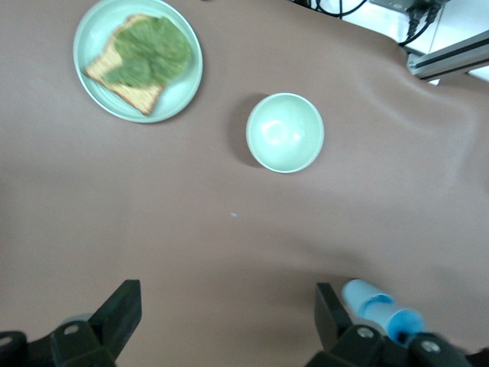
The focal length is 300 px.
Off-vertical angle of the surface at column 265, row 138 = 78°
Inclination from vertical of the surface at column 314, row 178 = 90°
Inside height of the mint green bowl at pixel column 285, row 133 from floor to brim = 3 centimeters
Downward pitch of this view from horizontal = 78°
